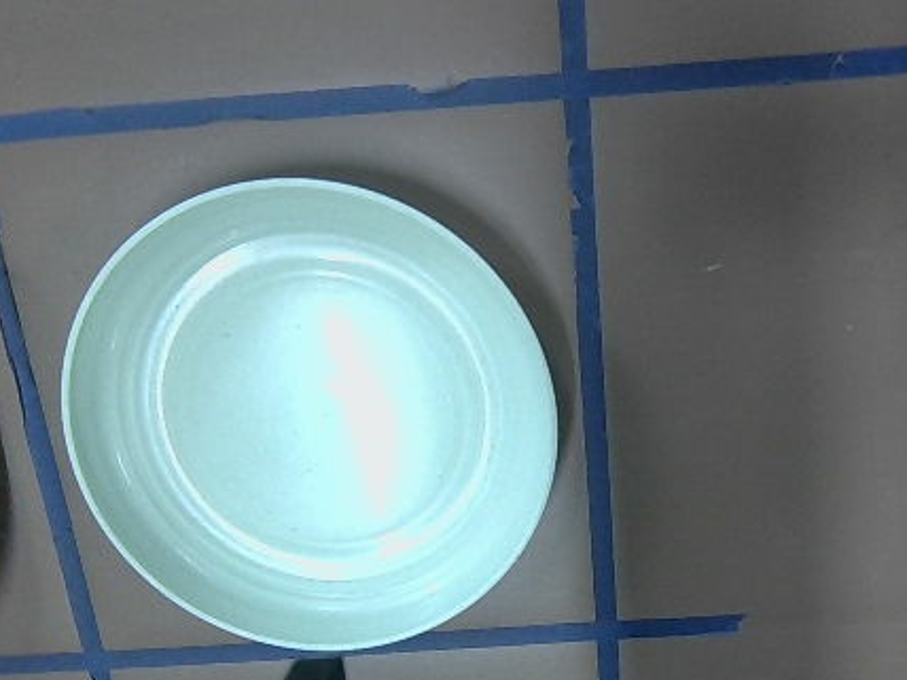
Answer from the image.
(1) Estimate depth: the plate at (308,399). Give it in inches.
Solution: 16.2 inches from the camera.
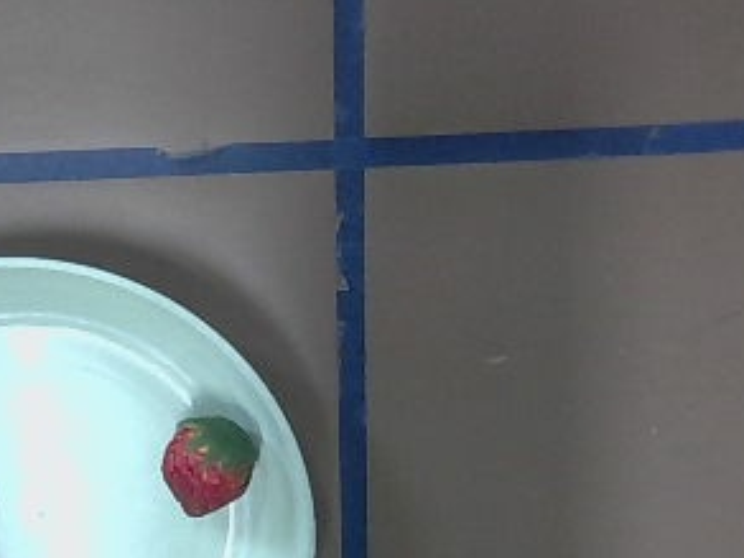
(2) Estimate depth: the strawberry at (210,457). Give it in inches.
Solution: 15.5 inches from the camera.
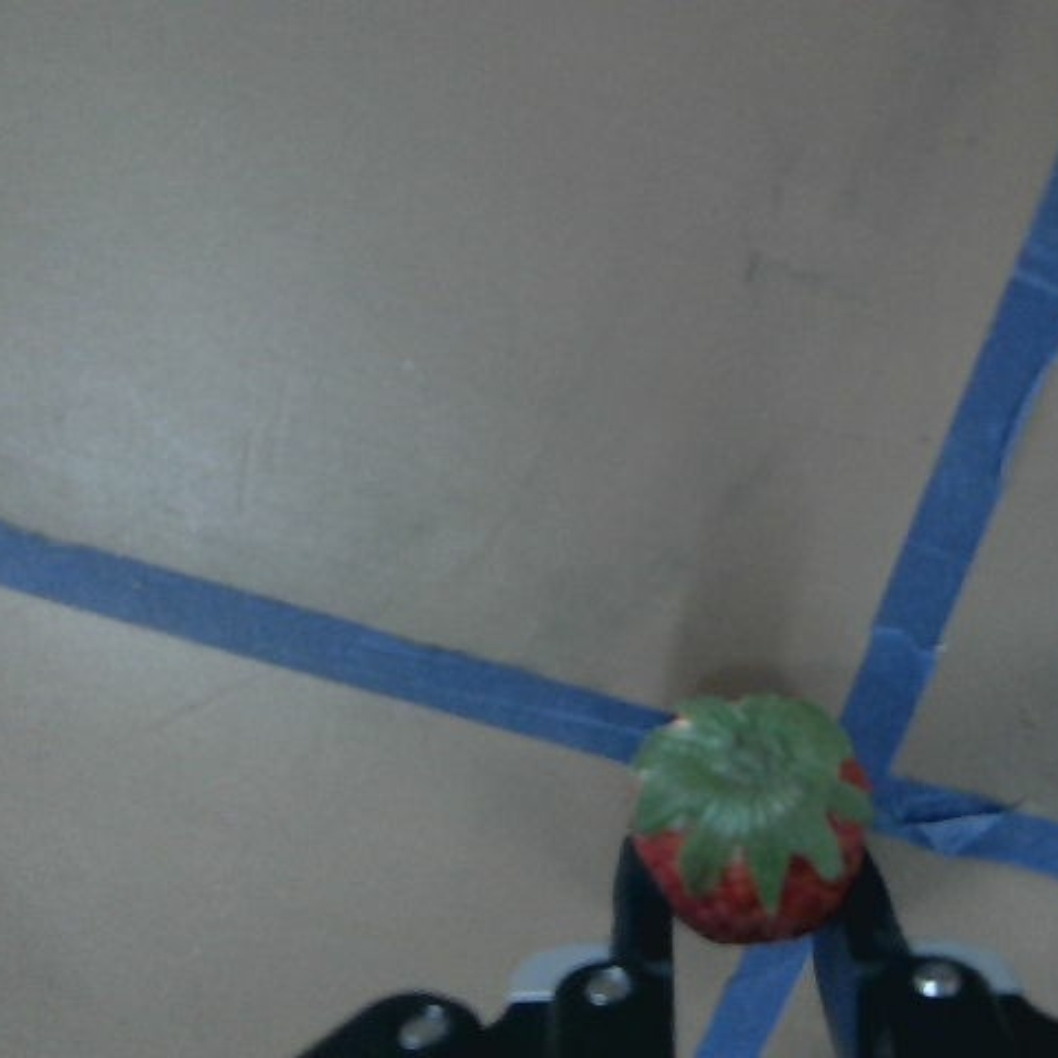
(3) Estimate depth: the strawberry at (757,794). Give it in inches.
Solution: 5.1 inches from the camera.
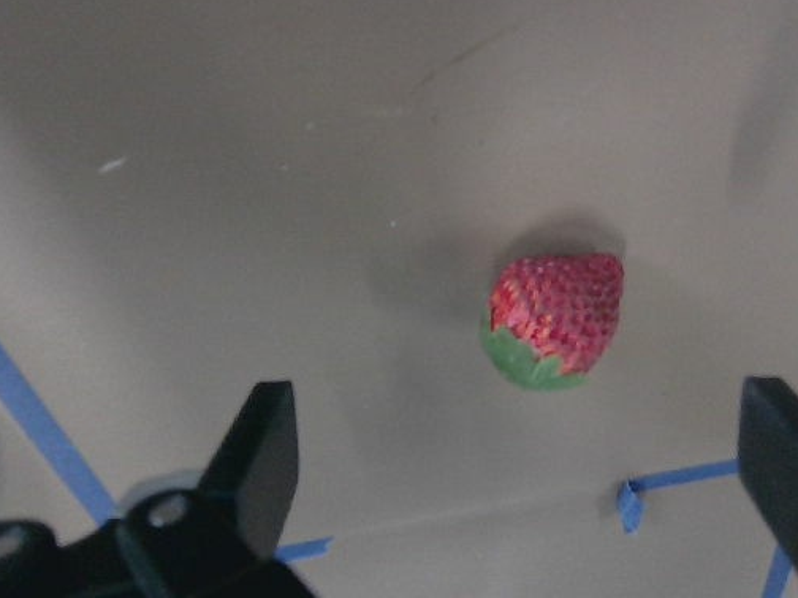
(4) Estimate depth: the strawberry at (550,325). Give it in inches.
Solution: 6.7 inches from the camera.
